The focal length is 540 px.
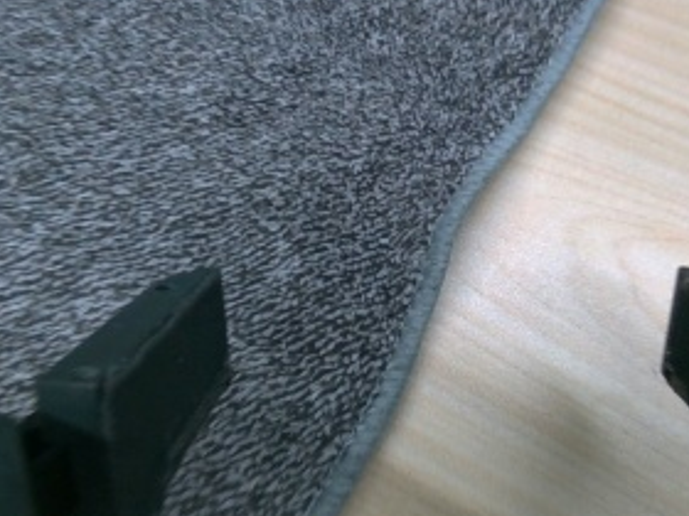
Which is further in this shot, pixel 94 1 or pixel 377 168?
pixel 94 1

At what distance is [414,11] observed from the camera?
6.20 inches

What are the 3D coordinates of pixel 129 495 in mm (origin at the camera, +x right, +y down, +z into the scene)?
(-25, 28, 65)

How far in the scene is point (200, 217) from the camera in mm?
122

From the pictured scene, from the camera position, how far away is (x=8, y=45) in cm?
15.3

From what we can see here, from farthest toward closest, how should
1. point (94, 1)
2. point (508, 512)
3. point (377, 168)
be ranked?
point (94, 1) > point (377, 168) > point (508, 512)

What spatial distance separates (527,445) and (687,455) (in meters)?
0.035

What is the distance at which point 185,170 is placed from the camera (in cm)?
12.9

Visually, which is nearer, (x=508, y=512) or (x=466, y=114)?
(x=508, y=512)

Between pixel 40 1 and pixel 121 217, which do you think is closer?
pixel 121 217

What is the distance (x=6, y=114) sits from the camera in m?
0.140

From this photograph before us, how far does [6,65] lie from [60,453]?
126 mm

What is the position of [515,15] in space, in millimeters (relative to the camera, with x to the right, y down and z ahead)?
(52, -73, 156)

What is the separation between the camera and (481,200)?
13.4cm

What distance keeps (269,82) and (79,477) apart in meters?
0.108

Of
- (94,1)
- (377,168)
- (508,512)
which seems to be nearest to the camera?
(508,512)

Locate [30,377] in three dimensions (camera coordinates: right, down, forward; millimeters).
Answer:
(-58, 22, 105)

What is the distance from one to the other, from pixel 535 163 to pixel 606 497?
0.082 m

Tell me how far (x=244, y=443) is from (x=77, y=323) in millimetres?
41

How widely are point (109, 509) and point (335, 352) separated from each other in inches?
2.40

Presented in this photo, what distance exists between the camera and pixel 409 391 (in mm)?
116

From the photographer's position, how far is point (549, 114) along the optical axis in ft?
0.471

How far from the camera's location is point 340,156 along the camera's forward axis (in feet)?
0.457
